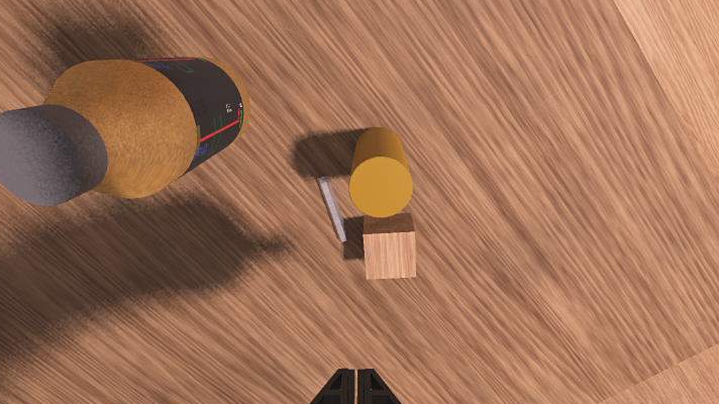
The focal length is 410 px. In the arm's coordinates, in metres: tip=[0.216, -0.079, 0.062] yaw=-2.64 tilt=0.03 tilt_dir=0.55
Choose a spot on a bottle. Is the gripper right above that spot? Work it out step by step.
Bottle: at (117, 128)
Spot straight below the gripper: (364, 222)
Error right in the image ≈ -0.084 m
Error up in the image ≈ 0.084 m
Image right, in the arm's axes = (cos(yaw), sin(yaw)) = (cos(-2.64), sin(-2.64)) = (-0.877, -0.481)
Image up, in the arm's axes = (-sin(yaw), cos(yaw)) = (0.481, -0.877)
Move = error right × image right + error up × image up = -0.084 × (-0.877, -0.481) + 0.084 × (0.481, -0.877) = (0.114, -0.033) m
Goal = tip + move = (0.216, -0.079) + (0.114, -0.033) = (0.330, -0.112) m
Length of the move = √(0.114² + (-0.033)²) = 0.119 m
Lined up (within 0.02 m)? 0.119 ≥ 0.02, so no
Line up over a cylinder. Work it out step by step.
Cylinder: at (380, 174)
Spot straight below the gripper: (364, 222)
Error right in the image ≈ 0.008 m
Error up in the image ≈ 0.057 m
Image right, in the arm's axes = (cos(yaw), sin(yaw)) = (cos(-2.64), sin(-2.64)) = (-0.877, -0.481)
Image up, in the arm's axes = (-sin(yaw), cos(yaw)) = (0.481, -0.877)
Move = error right × image right + error up × image up = 0.008 × (-0.877, -0.481) + 0.057 × (0.481, -0.877) = (0.020, -0.054) m
Goal = tip + move = (0.216, -0.079) + (0.020, -0.054) = (0.236, -0.133) m
Length of the move = √(0.020² + (-0.054)²) = 0.058 m
Lined up before moving (within 0.02 m)? 0.058 ≥ 0.02, so no
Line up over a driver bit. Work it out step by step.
Driver bit: at (333, 207)
Spot straight below the gripper: (364, 222)
Error right in the image ≈ -0.020 m
Error up in the image ≈ 0.013 m
Image right, in the arm's axes = (cos(yaw), sin(yaw)) = (cos(-2.64), sin(-2.64)) = (-0.877, -0.481)
Image up, in the arm's axes = (-sin(yaw), cos(yaw)) = (0.481, -0.877)
Move = error right × image right + error up × image up = -0.020 × (-0.877, -0.481) + 0.013 × (0.481, -0.877) = (0.024, -0.002) m
Goal = tip + move = (0.216, -0.079) + (0.024, -0.002) = (0.240, -0.081) m
Length of the move = √(0.024² + (-0.002)²) = 0.024 m
Lined up before moving (within 0.02 m)? 0.024 ≥ 0.02, so no
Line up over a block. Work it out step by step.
Block: at (390, 246)
Spot straight below the gripper: (364, 222)
Error right in the image ≈ 0.017 m
Error up in the image ≈ -0.002 m
Image right, in the arm's axes = (cos(yaw), sin(yaw)) = (cos(-2.64), sin(-2.64)) = (-0.877, -0.481)
Image up, in the arm's axes = (-sin(yaw), cos(yaw)) = (0.481, -0.877)
Move = error right × image right + error up × image up = 0.017 × (-0.877, -0.481) + (-0.002) × (0.481, -0.877) = (-0.016, -0.006) m
Goal = tip + move = (0.216, -0.079) + (-0.016, -0.006) = (0.200, -0.085) m
Length of the move = √((-0.016)² + (-0.006)²) = 0.017 m
Lined up before moving (within 0.02 m)? 0.017 < 0.02, so yes
